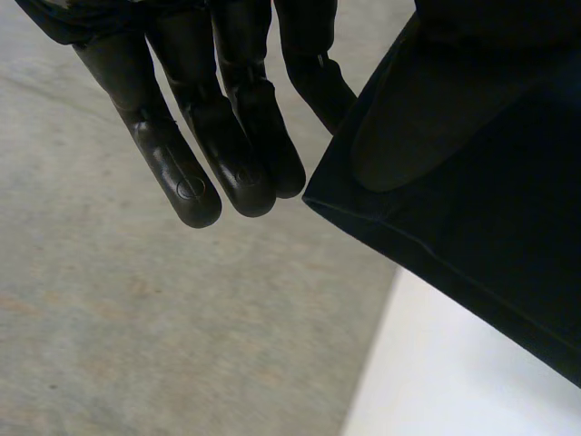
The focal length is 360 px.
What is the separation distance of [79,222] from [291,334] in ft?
1.322

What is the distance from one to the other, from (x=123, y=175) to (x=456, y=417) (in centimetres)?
58.8

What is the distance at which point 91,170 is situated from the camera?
60.4cm

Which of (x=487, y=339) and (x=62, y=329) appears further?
(x=62, y=329)

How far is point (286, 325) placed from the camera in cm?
60.2

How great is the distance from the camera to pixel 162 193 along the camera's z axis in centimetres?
61.0

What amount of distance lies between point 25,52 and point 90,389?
0.585 meters

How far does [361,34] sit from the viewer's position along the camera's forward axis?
0.672 metres

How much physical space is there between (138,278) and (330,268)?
12.77 inches

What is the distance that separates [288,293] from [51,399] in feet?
1.344

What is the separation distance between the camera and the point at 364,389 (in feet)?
1.883

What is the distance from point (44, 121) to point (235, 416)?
59.5 cm

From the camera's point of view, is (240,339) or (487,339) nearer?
(487,339)

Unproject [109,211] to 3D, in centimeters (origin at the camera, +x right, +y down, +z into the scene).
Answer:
(-30.8, -1.7, 59.9)

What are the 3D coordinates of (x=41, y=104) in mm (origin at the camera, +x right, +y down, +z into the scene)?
(-432, -201, 610)

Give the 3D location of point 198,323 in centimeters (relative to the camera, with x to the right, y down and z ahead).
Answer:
(-15.4, 17.1, 59.0)

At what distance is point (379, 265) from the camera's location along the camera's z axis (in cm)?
62.6

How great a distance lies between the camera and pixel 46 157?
0.601 metres

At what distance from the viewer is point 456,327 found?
0.408 m

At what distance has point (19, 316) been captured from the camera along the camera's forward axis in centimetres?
56.9
